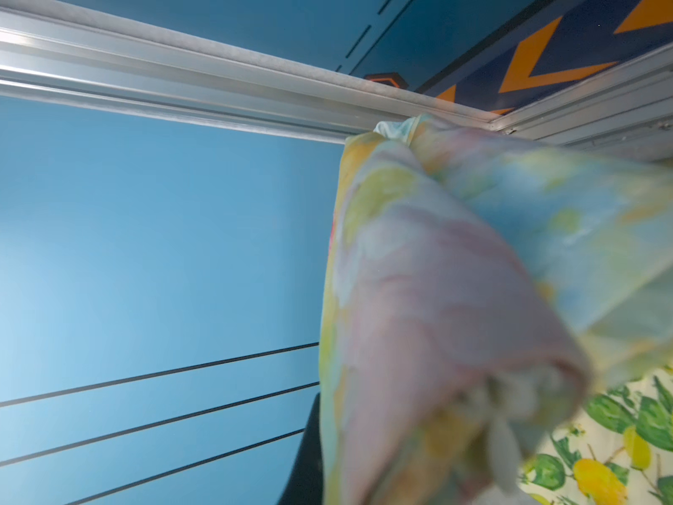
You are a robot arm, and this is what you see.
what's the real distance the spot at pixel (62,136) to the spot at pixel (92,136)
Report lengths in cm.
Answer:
1.6 centimeters
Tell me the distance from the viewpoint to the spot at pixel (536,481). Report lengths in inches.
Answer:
7.0 inches
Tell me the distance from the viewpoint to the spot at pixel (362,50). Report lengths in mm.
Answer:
197 millimeters
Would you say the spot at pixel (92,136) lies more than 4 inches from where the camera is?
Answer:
yes
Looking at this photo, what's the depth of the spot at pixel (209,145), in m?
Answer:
0.232 meters
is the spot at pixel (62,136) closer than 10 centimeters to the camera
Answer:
no
